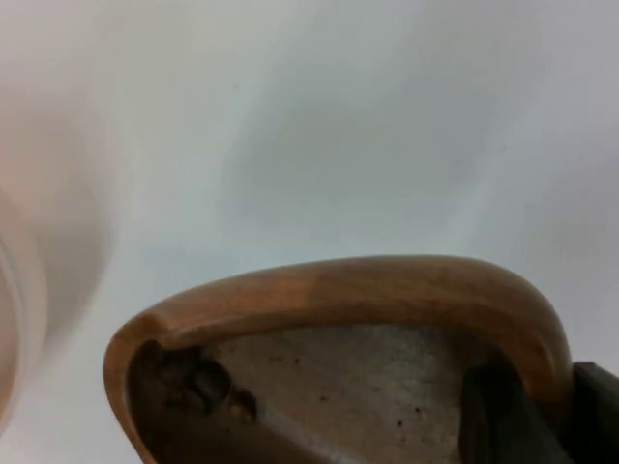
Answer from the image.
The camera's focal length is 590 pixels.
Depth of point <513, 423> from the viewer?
9.3cm from the camera.
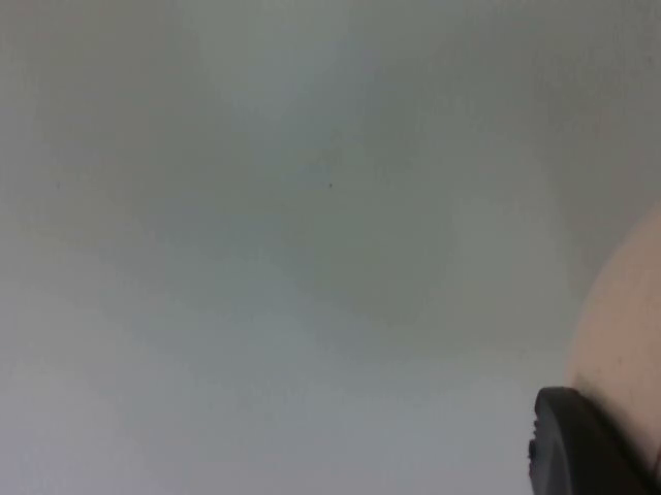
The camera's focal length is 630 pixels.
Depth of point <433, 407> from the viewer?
23.5cm from the camera.
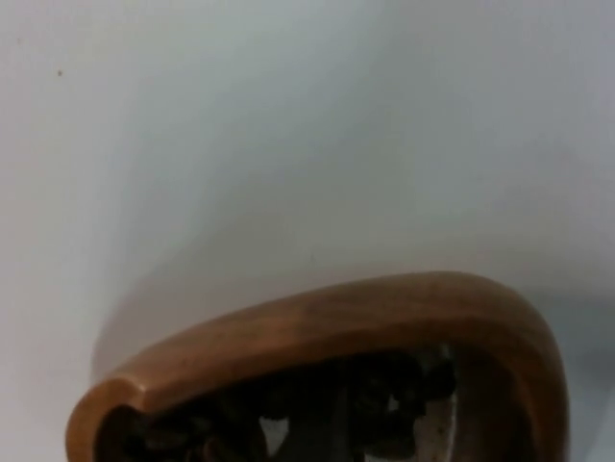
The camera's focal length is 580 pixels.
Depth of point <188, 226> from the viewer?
12.2cm from the camera.
